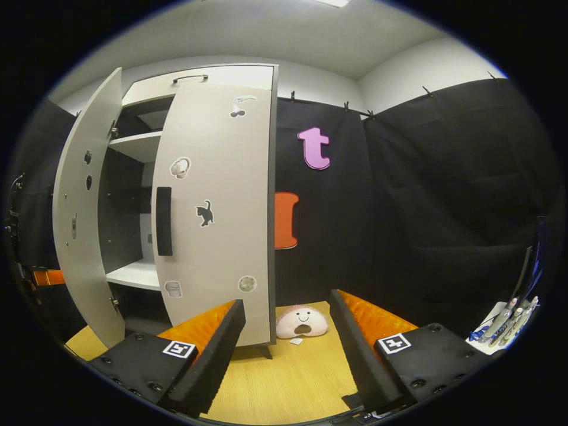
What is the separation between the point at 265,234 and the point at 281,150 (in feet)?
2.237

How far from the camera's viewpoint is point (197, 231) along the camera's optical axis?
1.196 ft

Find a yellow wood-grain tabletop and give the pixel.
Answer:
(287,385)

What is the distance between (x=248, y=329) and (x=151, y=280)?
0.987 feet

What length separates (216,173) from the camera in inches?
15.10

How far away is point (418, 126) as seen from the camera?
756 millimetres

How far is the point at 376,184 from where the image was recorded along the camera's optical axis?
101.3cm

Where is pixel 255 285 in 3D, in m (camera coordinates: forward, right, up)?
(0.410, -0.067, -0.193)

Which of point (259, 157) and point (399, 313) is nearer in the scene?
point (259, 157)

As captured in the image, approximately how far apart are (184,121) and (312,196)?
0.734m

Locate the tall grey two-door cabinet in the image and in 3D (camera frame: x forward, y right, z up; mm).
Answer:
(216,206), at (382, -144, 15)

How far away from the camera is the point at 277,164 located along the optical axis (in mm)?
941

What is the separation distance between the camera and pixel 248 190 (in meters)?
0.411

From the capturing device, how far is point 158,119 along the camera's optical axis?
0.505 meters

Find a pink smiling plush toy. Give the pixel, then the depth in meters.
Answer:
(302, 320), 0.585 meters

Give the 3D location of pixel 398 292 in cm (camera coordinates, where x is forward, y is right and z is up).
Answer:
(79.2, 61.8, -48.0)

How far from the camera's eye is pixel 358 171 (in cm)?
102.0

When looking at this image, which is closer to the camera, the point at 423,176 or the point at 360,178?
the point at 423,176

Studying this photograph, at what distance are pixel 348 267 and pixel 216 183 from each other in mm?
872

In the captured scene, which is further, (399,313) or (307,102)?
(307,102)
